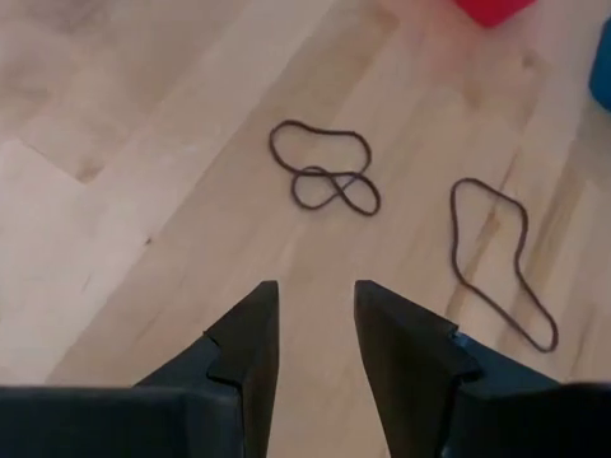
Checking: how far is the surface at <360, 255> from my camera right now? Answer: 0.277 m.
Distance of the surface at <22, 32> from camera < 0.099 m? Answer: Nope.
